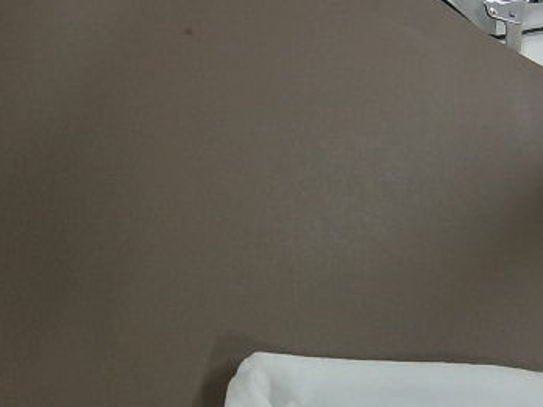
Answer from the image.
> Tell me if the spot at (411, 362) is nearer to the camera than 56 centimeters.
Yep
> hey which is further back, the spot at (411, 337) or the spot at (517, 8)
The spot at (517, 8)
> Work out how far the spot at (163, 7) is from the spot at (237, 290).
13.3 centimeters
> How far off is the spot at (94, 376) from whoever took this picture?
25.3 centimeters
> camera to the spot at (244, 370) distance pls
27.6 centimeters
> From this vantage point, how far off is the spot at (163, 7)?
32.4 centimeters
